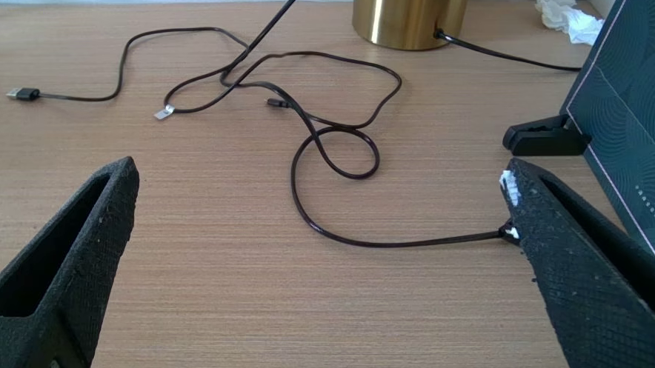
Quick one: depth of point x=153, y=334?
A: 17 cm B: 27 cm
B: 27 cm
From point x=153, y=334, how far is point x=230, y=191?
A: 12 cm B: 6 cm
A: 12 cm
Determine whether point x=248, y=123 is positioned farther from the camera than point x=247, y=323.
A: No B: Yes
B: Yes
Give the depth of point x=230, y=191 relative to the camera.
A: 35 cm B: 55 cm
A: 35 cm
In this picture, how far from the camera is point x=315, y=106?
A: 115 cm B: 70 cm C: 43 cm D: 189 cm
C: 43 cm
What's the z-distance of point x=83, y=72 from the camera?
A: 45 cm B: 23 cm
A: 45 cm
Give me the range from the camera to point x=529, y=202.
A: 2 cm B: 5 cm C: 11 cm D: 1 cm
C: 11 cm
